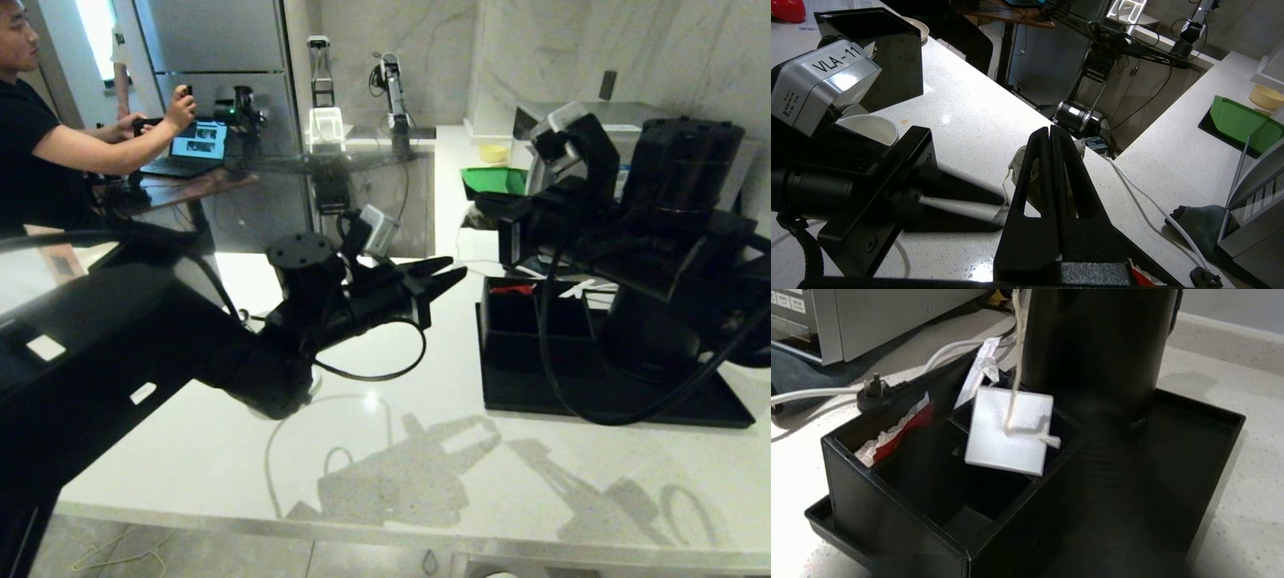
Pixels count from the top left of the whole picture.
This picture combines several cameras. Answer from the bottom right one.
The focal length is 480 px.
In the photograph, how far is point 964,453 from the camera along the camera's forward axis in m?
0.350

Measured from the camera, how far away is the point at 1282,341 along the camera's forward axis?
59.9cm

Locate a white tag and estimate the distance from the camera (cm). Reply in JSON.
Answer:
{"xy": [1009, 438], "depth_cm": 31.8}

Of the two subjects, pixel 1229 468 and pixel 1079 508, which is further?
pixel 1229 468

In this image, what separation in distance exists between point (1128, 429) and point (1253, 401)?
7.81 inches

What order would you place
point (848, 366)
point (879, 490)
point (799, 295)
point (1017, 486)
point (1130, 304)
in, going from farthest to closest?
point (848, 366) → point (799, 295) → point (1130, 304) → point (1017, 486) → point (879, 490)

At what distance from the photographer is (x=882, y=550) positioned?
31.3 centimetres

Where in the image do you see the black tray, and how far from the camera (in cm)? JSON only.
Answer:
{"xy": [1204, 416], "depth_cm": 50.2}

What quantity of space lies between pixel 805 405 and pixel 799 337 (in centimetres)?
8.0

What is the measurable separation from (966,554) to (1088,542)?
12.2 cm

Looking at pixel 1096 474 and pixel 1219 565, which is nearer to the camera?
pixel 1219 565

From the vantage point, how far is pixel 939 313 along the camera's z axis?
2.110 feet

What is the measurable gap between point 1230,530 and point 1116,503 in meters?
0.089

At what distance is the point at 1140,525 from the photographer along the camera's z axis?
1.229 feet

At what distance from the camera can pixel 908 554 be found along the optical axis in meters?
0.297

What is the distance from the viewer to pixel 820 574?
314 mm

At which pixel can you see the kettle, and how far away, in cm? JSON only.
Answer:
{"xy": [1101, 321], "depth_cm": 38.4}

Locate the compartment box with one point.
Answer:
[910,504]

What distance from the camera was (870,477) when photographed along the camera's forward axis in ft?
0.927

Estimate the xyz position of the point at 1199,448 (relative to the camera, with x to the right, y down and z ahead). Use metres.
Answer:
(0.156, 0.014, 0.460)

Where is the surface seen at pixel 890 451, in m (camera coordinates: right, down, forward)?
(-0.090, 0.012, 0.305)
